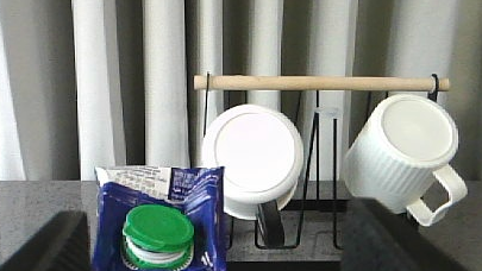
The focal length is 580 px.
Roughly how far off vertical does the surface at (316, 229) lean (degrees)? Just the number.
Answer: 88
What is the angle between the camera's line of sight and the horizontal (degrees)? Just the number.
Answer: 21
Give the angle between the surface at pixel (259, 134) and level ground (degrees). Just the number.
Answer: 56
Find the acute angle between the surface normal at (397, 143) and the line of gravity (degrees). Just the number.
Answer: 38
